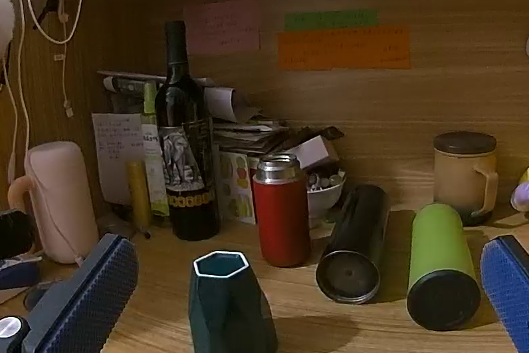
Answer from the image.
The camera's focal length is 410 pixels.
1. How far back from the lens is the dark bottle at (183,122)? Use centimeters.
About 51.0 cm.
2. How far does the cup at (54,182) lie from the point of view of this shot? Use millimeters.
About 425 mm.
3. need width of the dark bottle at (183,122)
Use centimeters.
About 7.0 cm.
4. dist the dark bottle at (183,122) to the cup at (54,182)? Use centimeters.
About 18.5 cm.
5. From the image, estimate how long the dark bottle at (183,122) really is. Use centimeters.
About 29.6 cm.
